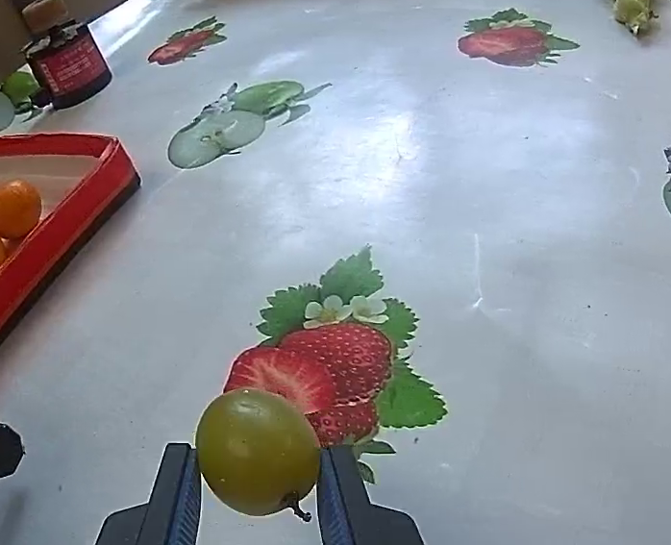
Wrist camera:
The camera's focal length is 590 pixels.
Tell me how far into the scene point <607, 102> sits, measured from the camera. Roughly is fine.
0.27 m
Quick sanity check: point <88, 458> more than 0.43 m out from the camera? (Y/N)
N
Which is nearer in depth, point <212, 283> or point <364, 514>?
point <364, 514>
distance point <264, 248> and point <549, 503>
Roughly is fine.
0.15 m
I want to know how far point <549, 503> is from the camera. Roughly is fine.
0.15 m
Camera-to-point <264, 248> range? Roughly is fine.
0.25 m
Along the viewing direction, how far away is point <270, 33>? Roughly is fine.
0.43 m
